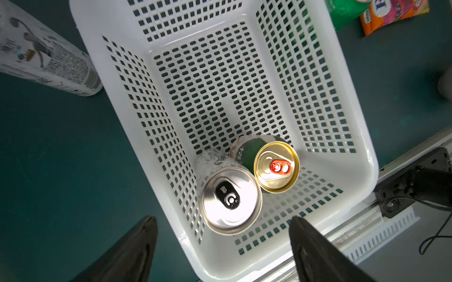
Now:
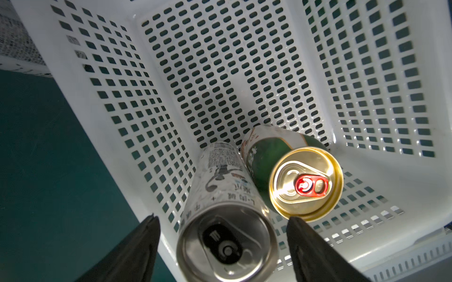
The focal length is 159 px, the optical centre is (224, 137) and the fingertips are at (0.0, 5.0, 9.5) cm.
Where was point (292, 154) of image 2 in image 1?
[267, 146]
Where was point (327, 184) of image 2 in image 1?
[290, 166]
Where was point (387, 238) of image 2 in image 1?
[333, 210]
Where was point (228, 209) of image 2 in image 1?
[231, 172]
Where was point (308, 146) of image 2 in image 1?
[277, 141]
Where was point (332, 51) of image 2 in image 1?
[291, 84]
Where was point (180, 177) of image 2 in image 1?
[183, 174]
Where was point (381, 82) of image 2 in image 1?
[321, 105]
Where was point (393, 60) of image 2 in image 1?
[325, 91]
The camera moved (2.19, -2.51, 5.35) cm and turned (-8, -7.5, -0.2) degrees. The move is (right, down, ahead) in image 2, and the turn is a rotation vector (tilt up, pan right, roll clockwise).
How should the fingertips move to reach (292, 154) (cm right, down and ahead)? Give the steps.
Match in image 1: (267, 146)
Lens distortion: small
Corrected for the turn = (267, 146) rotated by (8, 7.5, 0.2) degrees = (290, 124)
Disparity in y = 124 - 154 = -30 px
Pixels from centre = 124 - 137 = -13 px
Depth = (focal length * move down - pixels from centre * move ahead) / disparity = (159 * (-2.51) - (-13) * 5.35) / (-30) = (-399.09 - (-69.55)) / (-30) = -329.54 / (-30) = 11.0 cm
Right of the camera = (x - centre x) * depth / focal length = (292 - 224) * 11.0 / 159 = 4.7 cm
Down from the camera = (y - centre y) * depth / focal length = (154 - 137) * 11.0 / 159 = 1.2 cm
From the fingertips = (right, down, depth) - fingertips = (4.7, 1.2, 11.0) - (0.0, 5.0, 9.5) = (4.7, -3.8, 1.5) cm
Would closing now pinch that exact spot? no
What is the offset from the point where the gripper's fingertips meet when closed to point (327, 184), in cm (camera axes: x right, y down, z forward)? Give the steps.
Match in image 1: (290, 166)
Lens distortion: small
Corrected for the turn = (290, 166) rotated by (8, 7.5, 0.2) degrees = (315, 145)
Disparity in y = 145 - 184 = -39 px
Pixels from centre = 145 - 137 = 8 px
Depth = (focal length * move down - pixels from centre * move ahead) / disparity = (159 * (-2.51) - 8 * 5.35) / (-39) = (-399.09 - 42.8) / (-39) = -441.89 / (-39) = 11.3 cm
Right of the camera ≈ 7.4 cm
Down from the camera ≈ 3.2 cm
From the fingertips = (right, down, depth) - fingertips = (7.4, 3.2, 11.3) - (0.0, 5.0, 9.5) = (7.4, -1.8, 1.8) cm
Would closing now pinch that exact spot? no
